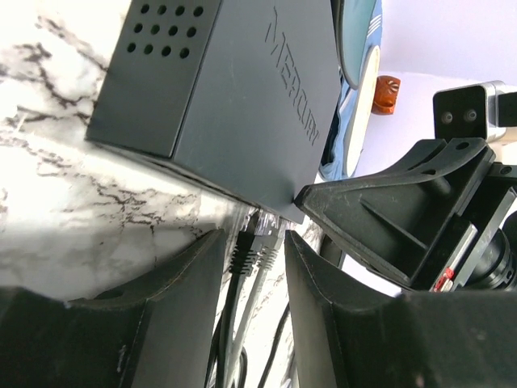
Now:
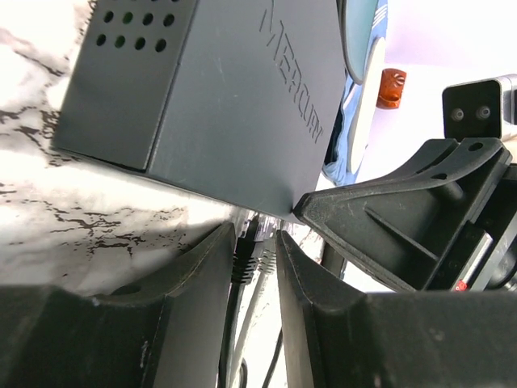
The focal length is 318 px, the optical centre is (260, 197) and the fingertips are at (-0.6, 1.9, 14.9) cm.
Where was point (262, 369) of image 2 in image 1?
[262, 359]
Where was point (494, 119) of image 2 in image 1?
[480, 122]
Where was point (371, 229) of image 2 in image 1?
[366, 220]
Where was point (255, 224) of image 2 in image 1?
[255, 219]
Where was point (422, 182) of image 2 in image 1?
[412, 177]
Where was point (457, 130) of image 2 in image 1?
[447, 133]
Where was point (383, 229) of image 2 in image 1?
[377, 220]
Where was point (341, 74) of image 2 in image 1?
[337, 81]
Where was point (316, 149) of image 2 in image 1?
[313, 151]
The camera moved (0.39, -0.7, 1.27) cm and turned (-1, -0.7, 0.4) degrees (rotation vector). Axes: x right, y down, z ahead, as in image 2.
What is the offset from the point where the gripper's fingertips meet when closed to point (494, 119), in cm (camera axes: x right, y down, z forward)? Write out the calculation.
Same point in image 1: (480, 122)
Lens distortion: small
Corrected for the turn = (480, 122) rotated by (1, 0.7, -0.4) degrees = (486, 114)
Disparity in x = 486 - 494 = -8 px, too small to triangulate
Estimated depth ~ 20.4 cm
Right of the camera ~ 15.3 cm
Down from the camera ~ -5.1 cm
Offset = (right, down, depth) - fingertips = (15.3, -5.1, 20.4) - (-0.6, 1.9, 14.9) = (15.9, -7.0, 5.5) cm
Between the fingers? no
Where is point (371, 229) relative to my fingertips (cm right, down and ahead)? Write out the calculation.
Same point in image 1: (366, 220)
Lens distortion: small
Corrected for the turn = (366, 220) rotated by (1, 0.7, -0.4) degrees = (370, 214)
Disparity in y = 214 - 229 = -15 px
Pixels from centre = 214 - 197 = 17 px
Depth = (focal length * move down - pixels from centre * move ahead) / disparity = (318 * (-0.7) - 17 * 1.27) / (-15) = (-222.6 - 21.59) / (-15) = -244.19 / (-15) = 16.3 cm
Right of the camera = (x - centre x) * depth / focal length = (371 - 260) * 16.3 / 318 = 5.7 cm
Down from the camera = (y - centre y) * depth / focal length = (229 - 197) * 16.3 / 318 = 1.6 cm
Offset = (right, down, depth) - fingertips = (5.7, 1.6, 16.3) - (-0.6, 1.9, 14.9) = (6.3, -0.3, 1.4) cm
Between the fingers? no
